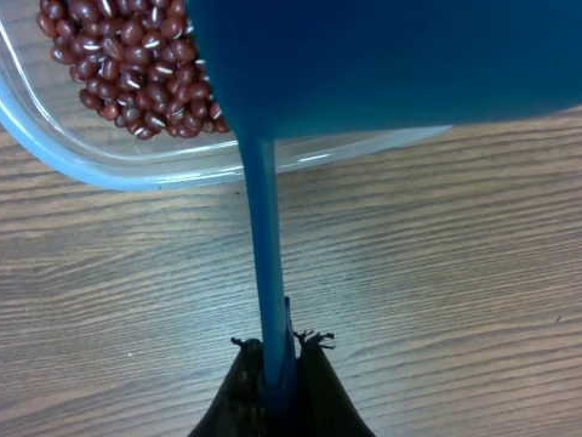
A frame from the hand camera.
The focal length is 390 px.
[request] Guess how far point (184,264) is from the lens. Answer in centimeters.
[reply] Estimated at 21.8 cm.
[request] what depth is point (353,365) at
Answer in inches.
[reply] 9.9 in or so.
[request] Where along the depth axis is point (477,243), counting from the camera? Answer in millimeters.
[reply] About 219 mm from the camera.
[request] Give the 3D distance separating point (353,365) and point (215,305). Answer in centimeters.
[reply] It's about 9.8 cm.
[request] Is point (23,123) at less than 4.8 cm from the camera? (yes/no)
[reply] No.
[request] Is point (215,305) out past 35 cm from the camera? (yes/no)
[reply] No.
